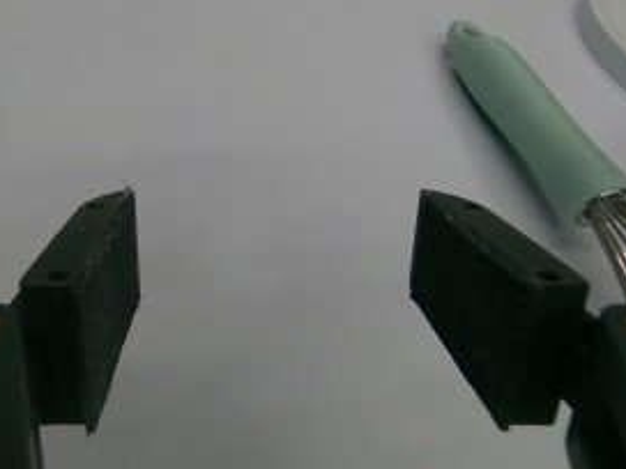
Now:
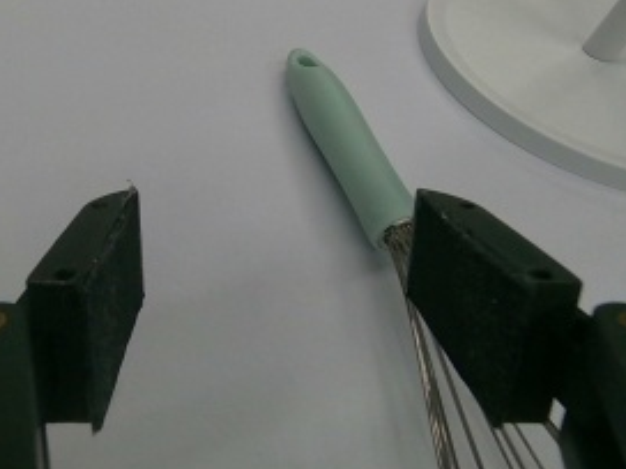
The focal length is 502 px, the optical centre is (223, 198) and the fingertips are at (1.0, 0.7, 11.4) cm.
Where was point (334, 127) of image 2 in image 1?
[515, 95]
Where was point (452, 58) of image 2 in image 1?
[621, 43]
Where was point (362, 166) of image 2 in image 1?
[553, 135]
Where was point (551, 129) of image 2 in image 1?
out of view
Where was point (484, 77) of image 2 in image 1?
out of view
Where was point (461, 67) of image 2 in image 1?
out of view
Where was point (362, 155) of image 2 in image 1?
[552, 123]
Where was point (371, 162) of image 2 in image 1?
[564, 131]
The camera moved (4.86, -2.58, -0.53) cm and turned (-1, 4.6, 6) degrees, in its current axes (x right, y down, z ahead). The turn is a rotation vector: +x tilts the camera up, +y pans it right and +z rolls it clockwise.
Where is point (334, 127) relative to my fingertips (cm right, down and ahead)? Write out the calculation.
In image 1: (515, 95)
Lens distortion: small
Corrected for the turn = (515, 95) rotated by (1, -4.6, -6) degrees = (452, 63)
Shift in x = 452 - 334 = 118 px
Pixels from centre = 452 - 223 = 229 px
Depth = (focal length * move right - pixels from centre * move ahead) / shift = (502 * 4.86 - 229 * (-0.53)) / 118 = (2439.72 - (-121.37)) / 118 = 2561.09 / 118 = 21.7 cm
Right of the camera = (x - centre x) * depth / focal length = (334 - 223) * 21.7 / 502 = 4.8 cm
Down from the camera = (y - centre y) * depth / focal length = (127 - 198) * 21.7 / 502 = -3.1 cm
From the fingertips = (right, down, depth) - fingertips = (4.8, -3.1, 21.7) - (1.0, 0.7, 11.4) = (3.8, -3.8, 10.3) cm
Between the fingers? no
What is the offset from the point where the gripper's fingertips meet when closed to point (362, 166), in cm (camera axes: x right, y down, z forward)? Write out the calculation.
In image 1: (553, 135)
Lens distortion: small
Corrected for the turn = (553, 135) rotated by (1, -4.6, -6) degrees = (491, 99)
Shift in x = 491 - 362 = 129 px
Pixels from centre = 491 - 223 = 268 px
Depth = (focal length * move right - pixels from centre * move ahead) / shift = (502 * 4.86 - 268 * (-0.53)) / 129 = (2439.72 - (-142.04)) / 129 = 2581.76 / 129 = 20.0 cm
Right of the camera = (x - centre x) * depth / focal length = (362 - 223) * 20.0 / 502 = 5.5 cm
Down from the camera = (y - centre y) * depth / focal length = (166 - 198) * 20.0 / 502 = -1.3 cm
From the fingertips = (right, down, depth) - fingertips = (5.5, -1.3, 20.0) - (1.0, 0.7, 11.4) = (4.5, -2.0, 8.6) cm
Between the fingers? no
